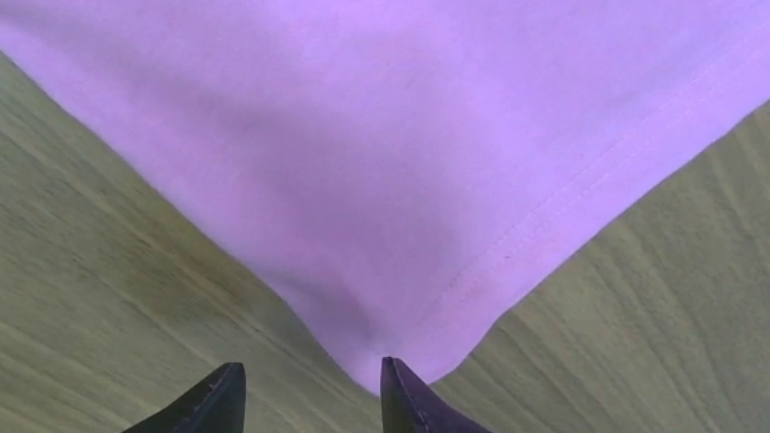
Q1. Robot self-check: advance 100 mm in gripper direction; still short of the pink t-shirt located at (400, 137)? Yes or no?
A1. no

Q2. For alignment with the pink t-shirt, would you move the gripper left or right? Tell me briefly.
A2. Easy: right.

